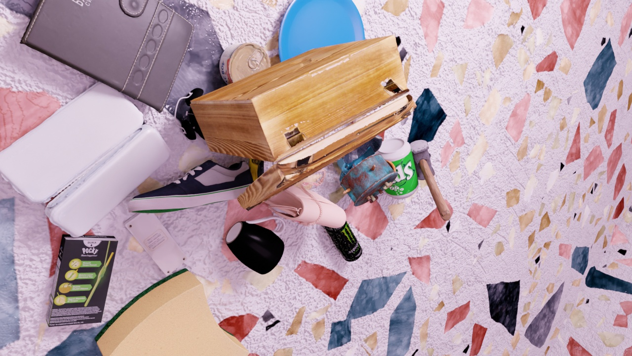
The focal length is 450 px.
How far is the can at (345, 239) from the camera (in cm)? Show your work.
Edge pixels: (331, 227), (352, 261)
Real size ≈ 9.6 cm
Size in pixels = √((352 − 331)² + (261 − 227)²) = 40 px
Distance = focal length × real size ÷ size in pixels = 450 × 9.6 ÷ 40 = 108.0 cm
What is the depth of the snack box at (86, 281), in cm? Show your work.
Edge pixels: (90, 236), (73, 324)
Real size ≈ 15.0 cm
Size in pixels = √((90 − 73)² + (324 − 236)²) = 90 px
Distance = focal length × real size ÷ size in pixels = 450 × 15.0 ÷ 90 = 75.0 cm
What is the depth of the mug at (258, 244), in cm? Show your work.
Edge pixels: (229, 228), (279, 262)
Real size ≈ 12.0 cm
Size in pixels = √((279 − 229)² + (262 − 228)²) = 60 px
Distance = focal length × real size ÷ size in pixels = 450 × 12.0 ÷ 60 = 90.0 cm
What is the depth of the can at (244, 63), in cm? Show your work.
Edge pixels: (219, 70), (266, 50)
Real size ≈ 9.2 cm
Size in pixels = √((266 − 219)² + (70 − 50)²) = 51 px
Distance = focal length × real size ÷ size in pixels = 450 × 9.2 ÷ 51 = 81.2 cm
